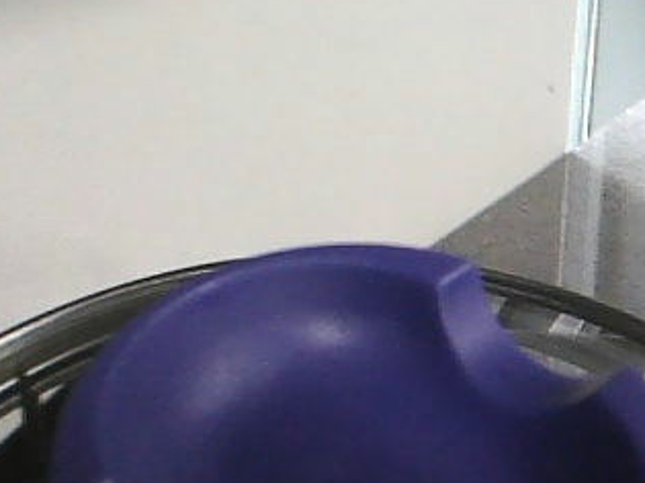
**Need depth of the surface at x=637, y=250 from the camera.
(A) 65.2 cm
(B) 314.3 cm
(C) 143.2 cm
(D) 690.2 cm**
(A)

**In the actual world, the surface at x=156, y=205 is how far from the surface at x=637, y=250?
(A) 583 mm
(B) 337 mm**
(B)

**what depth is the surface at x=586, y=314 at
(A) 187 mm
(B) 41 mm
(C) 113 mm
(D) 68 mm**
(A)

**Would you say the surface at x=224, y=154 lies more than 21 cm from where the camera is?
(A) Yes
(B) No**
(A)

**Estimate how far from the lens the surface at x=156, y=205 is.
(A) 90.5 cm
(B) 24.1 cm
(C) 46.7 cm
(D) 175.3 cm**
(C)

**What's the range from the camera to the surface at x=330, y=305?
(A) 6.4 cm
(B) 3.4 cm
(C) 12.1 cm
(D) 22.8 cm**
(C)

